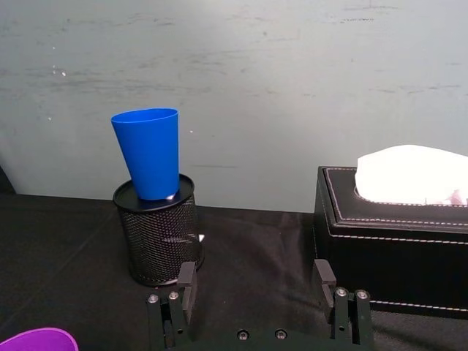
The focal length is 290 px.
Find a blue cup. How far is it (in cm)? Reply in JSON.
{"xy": [147, 133], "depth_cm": 25.1}
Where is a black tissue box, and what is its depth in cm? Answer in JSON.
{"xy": [404, 252], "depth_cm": 24.0}
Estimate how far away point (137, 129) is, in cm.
24.9
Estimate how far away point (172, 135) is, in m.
0.266
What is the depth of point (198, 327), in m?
0.261
